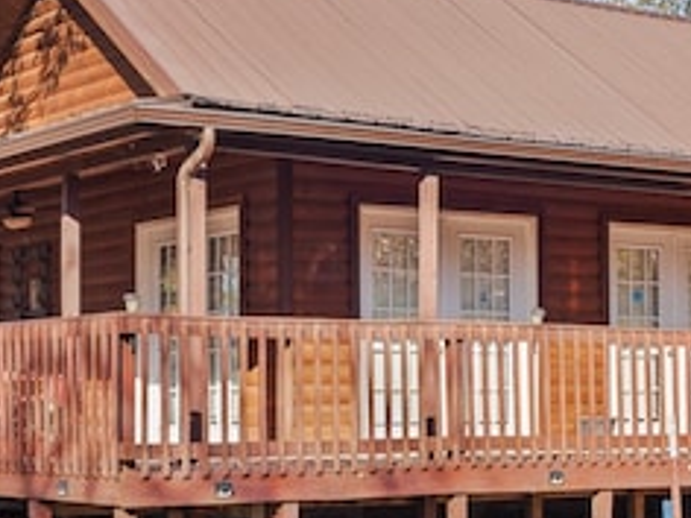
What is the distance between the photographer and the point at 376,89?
1557 cm

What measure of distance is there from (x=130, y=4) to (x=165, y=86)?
1.70 metres

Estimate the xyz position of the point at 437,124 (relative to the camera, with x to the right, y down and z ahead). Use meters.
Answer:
(0.82, -1.19, 14.91)

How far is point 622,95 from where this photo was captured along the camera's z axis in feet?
58.7

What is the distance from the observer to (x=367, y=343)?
41.6ft

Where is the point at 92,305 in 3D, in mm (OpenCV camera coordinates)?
(-2680, 502, 18188)

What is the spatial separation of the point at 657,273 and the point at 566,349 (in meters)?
2.98

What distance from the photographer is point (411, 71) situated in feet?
53.7

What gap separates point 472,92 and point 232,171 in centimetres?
252

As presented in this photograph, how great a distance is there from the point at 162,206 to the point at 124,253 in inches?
36.7

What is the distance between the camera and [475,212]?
16.2 metres

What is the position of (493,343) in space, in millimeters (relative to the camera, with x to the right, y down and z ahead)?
(1191, 683, 13498)

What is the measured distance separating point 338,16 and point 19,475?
6498 millimetres

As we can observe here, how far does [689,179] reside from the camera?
1496 cm

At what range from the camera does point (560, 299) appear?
659 inches

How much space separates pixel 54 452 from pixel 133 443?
0.97m

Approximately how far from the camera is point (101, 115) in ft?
40.2

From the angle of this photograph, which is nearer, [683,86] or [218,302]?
[218,302]

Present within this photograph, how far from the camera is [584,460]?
44.9 feet
